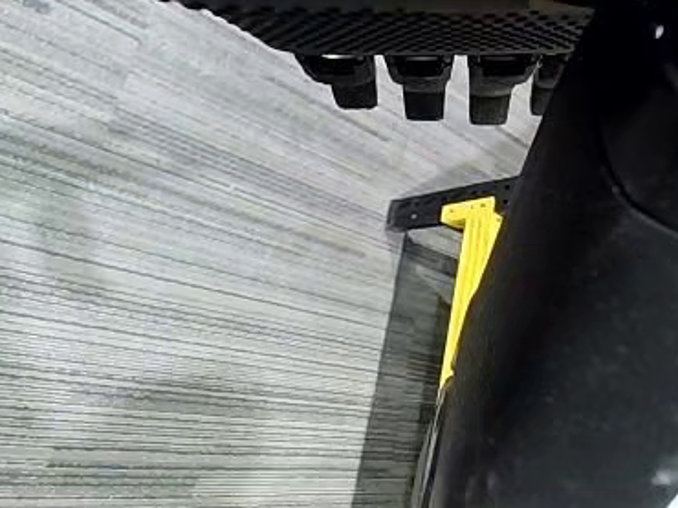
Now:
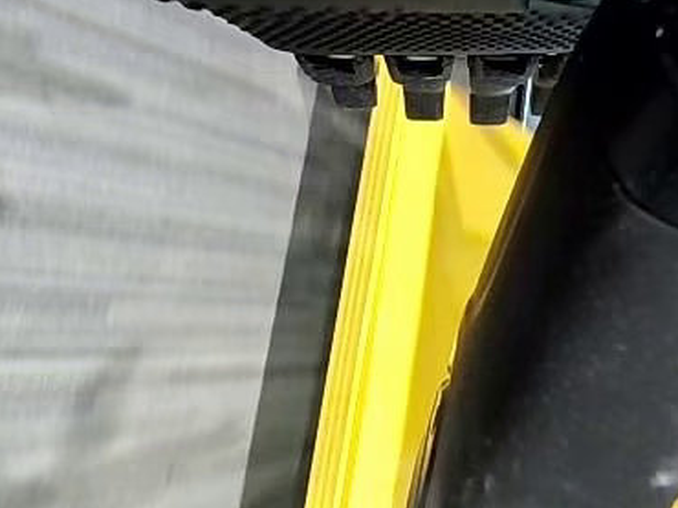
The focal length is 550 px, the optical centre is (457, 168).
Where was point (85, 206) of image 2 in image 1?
[201, 380]
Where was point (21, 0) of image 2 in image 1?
[168, 191]
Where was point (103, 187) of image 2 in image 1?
[219, 360]
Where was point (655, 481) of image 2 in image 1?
on the gripper
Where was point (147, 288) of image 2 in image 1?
[249, 465]
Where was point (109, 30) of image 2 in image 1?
[237, 210]
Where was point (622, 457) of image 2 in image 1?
on the gripper
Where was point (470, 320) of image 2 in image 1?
on the gripper
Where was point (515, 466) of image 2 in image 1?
on the gripper
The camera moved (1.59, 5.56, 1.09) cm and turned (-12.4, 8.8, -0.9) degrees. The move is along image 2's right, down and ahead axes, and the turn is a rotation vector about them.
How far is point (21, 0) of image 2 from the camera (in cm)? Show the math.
Same point in image 1: (168, 191)
Lens distortion: small
With the camera's turn undone = (168, 191) rotated by (12.4, -8.8, 0.9) degrees = (44, 61)
Parallax in y = 61 - 0 = 61 px
Pixels from centre = 61 - 168 = -107 px
Depth = (focal length * move down - pixels from centre * move ahead) / parallax = (550 * 5.56 - (-107) * 1.09) / 61 = (3058 - (-116.63)) / 61 = 3174.63 / 61 = 52.0 cm
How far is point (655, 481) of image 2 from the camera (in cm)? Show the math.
Same point in image 1: it moves with the camera, so can't triangulate
Depth by eye: about 7.4 cm
